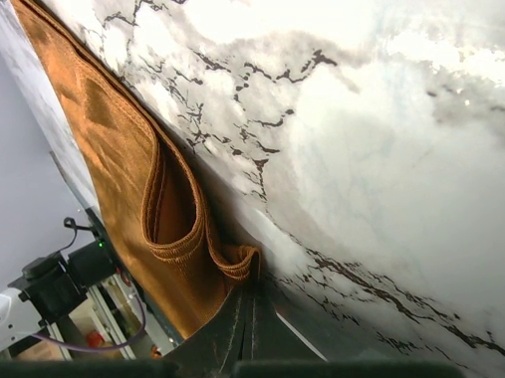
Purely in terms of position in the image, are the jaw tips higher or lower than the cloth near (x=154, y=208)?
In the image, the jaw tips appear lower than the cloth near (x=154, y=208).
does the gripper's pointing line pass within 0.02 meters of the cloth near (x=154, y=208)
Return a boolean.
False
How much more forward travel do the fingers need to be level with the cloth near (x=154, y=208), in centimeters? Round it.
3 centimeters in the pointing direction.
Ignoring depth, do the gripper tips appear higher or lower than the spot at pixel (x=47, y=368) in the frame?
The gripper tips are higher in the frame.
